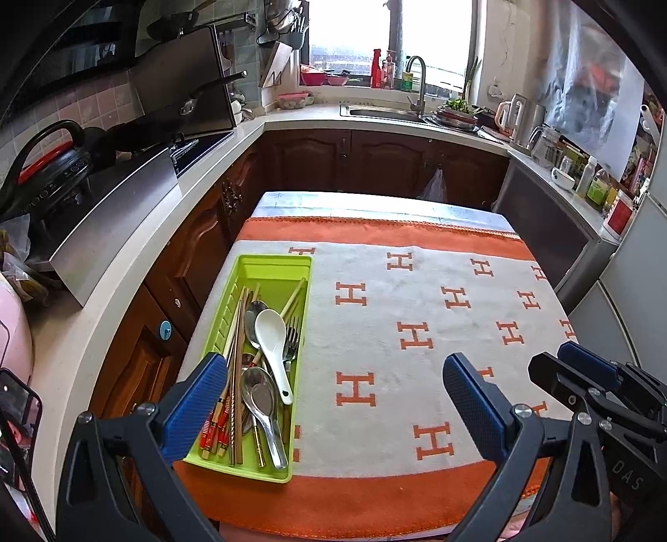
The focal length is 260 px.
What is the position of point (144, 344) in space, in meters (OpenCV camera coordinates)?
(-0.321, 0.106, 0.342)

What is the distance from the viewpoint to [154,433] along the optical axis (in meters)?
0.057

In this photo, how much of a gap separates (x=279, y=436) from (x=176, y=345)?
13.57 inches

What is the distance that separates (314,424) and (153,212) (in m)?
0.445

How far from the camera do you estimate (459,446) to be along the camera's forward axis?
22.9 centimetres

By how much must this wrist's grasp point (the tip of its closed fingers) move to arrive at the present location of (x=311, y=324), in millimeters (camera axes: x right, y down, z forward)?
(-28, 23, 219)

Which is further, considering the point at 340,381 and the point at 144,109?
the point at 144,109

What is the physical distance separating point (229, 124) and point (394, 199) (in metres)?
0.690

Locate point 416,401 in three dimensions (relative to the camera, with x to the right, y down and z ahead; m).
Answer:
(0.102, 0.143, 0.274)

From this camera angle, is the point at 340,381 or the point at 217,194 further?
the point at 217,194

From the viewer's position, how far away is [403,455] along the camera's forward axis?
228mm

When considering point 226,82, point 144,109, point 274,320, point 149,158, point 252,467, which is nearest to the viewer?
point 252,467

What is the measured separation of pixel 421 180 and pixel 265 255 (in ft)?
2.999

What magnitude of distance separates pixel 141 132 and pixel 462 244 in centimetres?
86.5

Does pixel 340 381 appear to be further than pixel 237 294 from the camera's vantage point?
No

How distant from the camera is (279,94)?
41.47 inches

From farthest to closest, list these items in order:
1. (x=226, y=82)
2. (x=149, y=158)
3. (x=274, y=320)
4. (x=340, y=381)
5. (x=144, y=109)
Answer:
(x=144, y=109) → (x=226, y=82) → (x=149, y=158) → (x=274, y=320) → (x=340, y=381)

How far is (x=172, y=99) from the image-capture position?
0.667 metres

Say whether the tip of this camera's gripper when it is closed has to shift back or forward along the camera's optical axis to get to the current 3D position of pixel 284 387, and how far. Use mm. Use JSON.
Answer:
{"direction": "forward", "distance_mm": 133}

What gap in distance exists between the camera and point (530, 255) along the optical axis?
0.478 m

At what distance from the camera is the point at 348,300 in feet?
1.245

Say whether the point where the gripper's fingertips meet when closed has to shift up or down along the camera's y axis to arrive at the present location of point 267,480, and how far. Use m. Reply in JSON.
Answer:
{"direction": "down", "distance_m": 0.142}

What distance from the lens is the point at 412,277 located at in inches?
16.33

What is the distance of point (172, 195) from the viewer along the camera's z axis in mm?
423

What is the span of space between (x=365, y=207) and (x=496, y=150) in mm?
833

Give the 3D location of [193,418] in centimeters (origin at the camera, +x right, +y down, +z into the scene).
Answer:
(-5.2, 5.1, 7.6)

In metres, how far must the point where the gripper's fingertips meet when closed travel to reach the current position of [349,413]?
0.178
